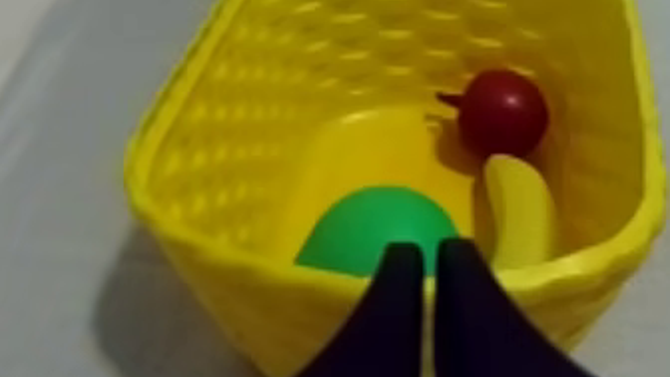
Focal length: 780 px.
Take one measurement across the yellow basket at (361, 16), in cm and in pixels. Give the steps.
Real span ≈ 19.3 cm
Opposite edges: (127, 175), (654, 116)
Apparent span = √((654 - 127)² + (175 - 116)²) = 530 px
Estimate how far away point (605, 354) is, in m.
0.310
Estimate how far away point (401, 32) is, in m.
0.425
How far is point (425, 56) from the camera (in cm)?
42.9
